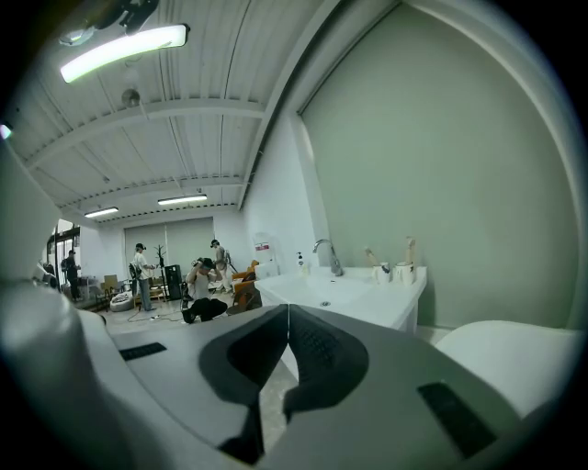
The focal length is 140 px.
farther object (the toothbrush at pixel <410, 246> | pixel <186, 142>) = Pixel <186, 142>.
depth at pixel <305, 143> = 1.30 m.
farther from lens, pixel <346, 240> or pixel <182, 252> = Pixel <182, 252>.
